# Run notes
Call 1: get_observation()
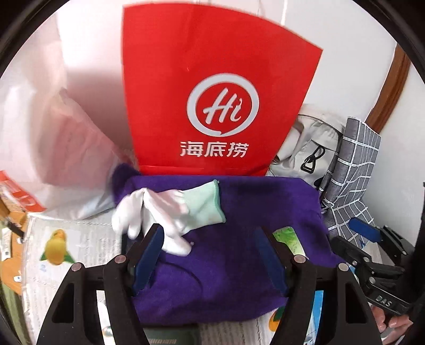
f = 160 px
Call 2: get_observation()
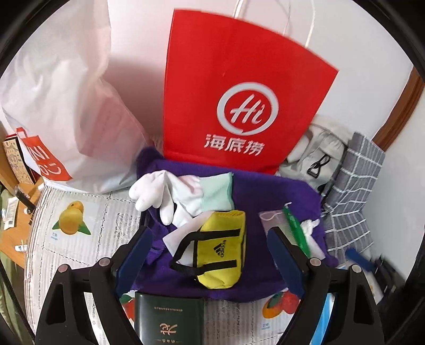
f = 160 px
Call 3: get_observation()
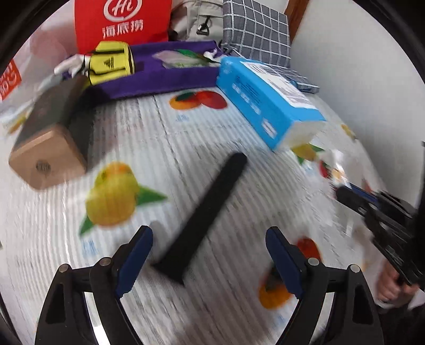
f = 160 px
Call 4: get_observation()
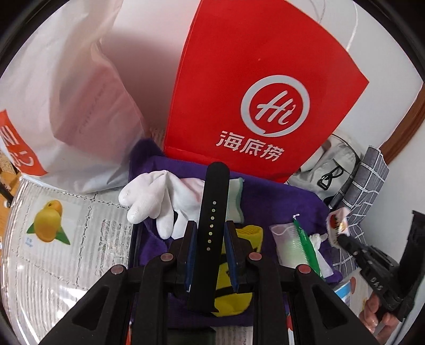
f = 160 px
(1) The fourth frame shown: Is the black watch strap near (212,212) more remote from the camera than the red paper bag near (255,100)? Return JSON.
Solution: {"result": false}
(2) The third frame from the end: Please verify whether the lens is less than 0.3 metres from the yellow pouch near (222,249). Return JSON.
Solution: {"result": true}
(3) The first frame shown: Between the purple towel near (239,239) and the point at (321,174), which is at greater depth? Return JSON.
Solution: {"result": "point at (321,174)"}
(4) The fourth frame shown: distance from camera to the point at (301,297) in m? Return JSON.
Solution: {"result_m": 0.048}
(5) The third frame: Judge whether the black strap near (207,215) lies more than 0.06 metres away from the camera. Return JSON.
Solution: {"result": true}
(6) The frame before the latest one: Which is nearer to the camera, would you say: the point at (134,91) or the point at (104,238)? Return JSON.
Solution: {"result": "point at (104,238)"}
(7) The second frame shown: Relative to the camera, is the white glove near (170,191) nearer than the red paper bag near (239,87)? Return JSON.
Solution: {"result": false}
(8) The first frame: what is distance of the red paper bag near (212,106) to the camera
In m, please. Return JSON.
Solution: {"result_m": 0.170}
